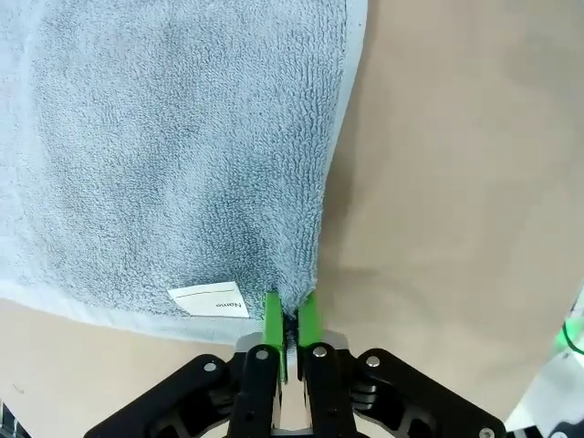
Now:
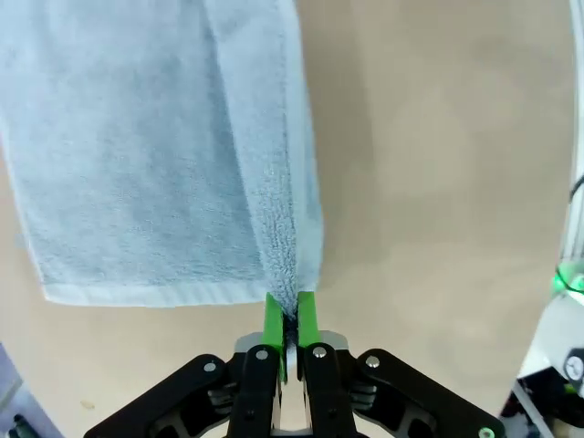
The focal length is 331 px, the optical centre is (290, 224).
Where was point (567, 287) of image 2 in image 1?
[571, 347]
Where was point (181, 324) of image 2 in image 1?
[69, 340]
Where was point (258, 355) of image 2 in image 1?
on the gripper
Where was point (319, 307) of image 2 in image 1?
hidden
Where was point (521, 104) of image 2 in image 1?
[528, 106]
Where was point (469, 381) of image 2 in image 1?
out of view
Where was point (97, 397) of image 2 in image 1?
[24, 386]
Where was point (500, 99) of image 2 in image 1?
[490, 93]
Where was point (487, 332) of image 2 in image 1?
hidden
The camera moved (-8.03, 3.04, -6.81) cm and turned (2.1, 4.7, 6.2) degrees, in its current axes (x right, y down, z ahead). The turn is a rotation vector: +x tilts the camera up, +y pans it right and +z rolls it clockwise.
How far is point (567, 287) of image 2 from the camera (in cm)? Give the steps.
Match in image 1: (571, 347)
Lens distortion: too large to triangulate
Depth ≈ 38.4 cm
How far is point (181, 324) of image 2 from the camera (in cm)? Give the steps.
Match in image 1: (69, 340)
Lens distortion: too large to triangulate
Depth ≈ 24.5 cm
